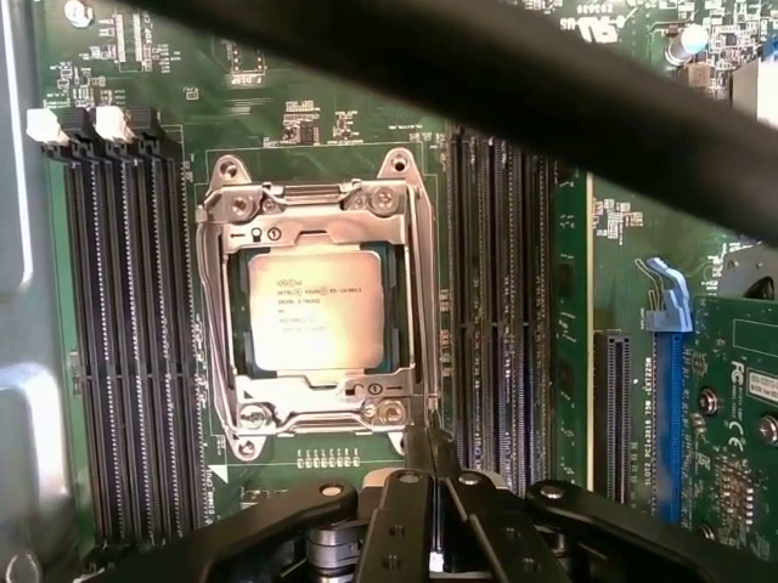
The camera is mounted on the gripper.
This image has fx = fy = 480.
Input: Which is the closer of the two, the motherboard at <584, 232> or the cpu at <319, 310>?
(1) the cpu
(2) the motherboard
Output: (2) the motherboard
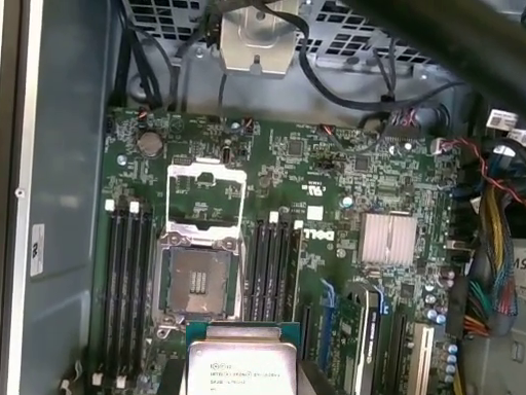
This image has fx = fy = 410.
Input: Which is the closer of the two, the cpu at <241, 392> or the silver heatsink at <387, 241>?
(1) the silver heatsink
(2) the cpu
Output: (2) the cpu
